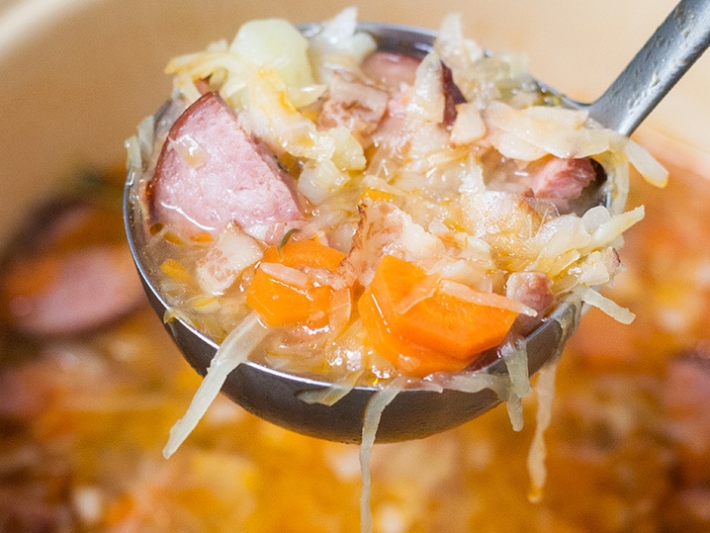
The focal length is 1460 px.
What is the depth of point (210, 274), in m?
0.283
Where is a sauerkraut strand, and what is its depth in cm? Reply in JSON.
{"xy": [364, 470], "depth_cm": 27.4}
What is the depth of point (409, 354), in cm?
26.4
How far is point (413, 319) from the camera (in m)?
0.260
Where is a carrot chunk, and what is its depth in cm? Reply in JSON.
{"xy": [427, 319], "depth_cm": 26.0}
